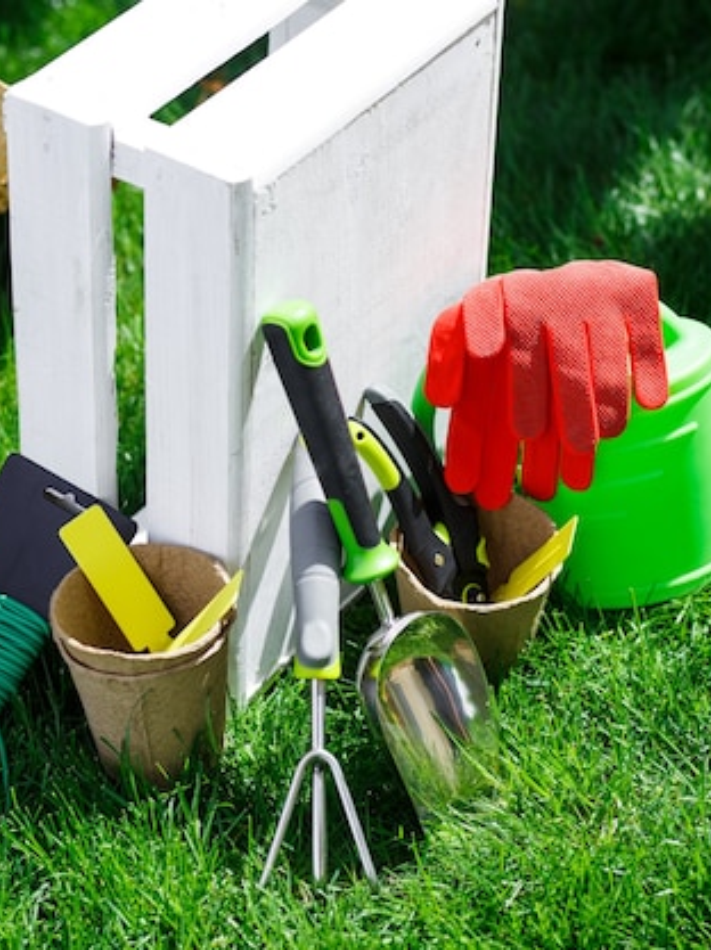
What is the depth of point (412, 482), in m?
2.25
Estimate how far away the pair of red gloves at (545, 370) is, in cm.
218.9
